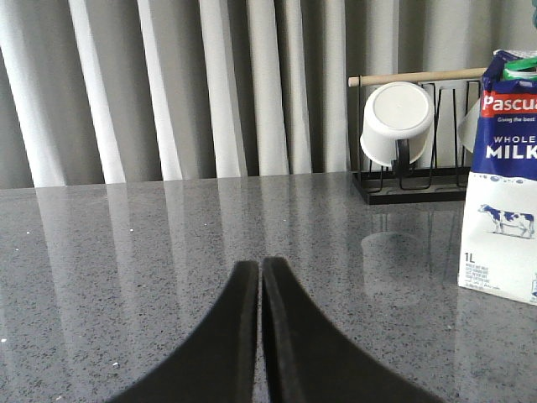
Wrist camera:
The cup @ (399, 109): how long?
11.9 centimeters

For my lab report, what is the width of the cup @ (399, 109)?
8.4 centimeters

